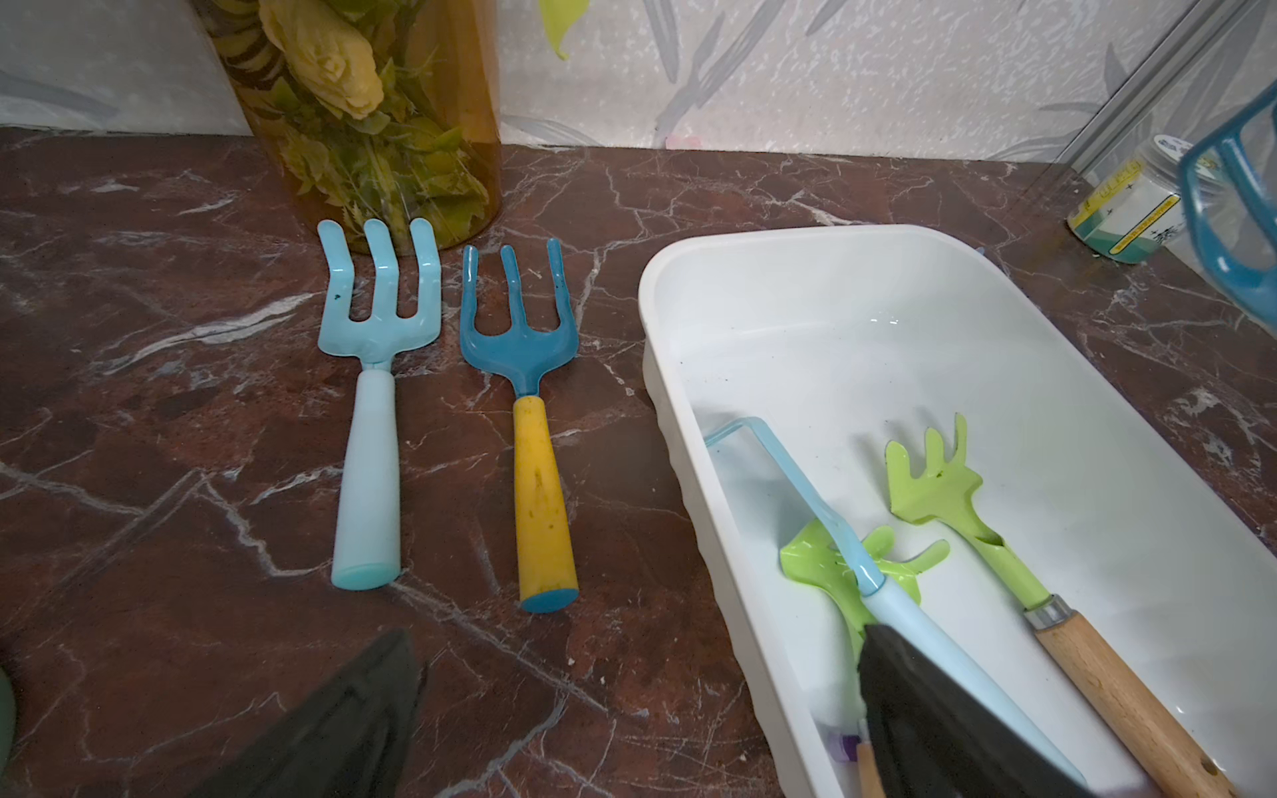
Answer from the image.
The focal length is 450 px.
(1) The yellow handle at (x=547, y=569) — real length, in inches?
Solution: It measures roughly 4.0 in.
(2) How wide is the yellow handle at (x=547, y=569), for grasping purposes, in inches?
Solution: The yellow handle at (x=547, y=569): about 0.9 in.
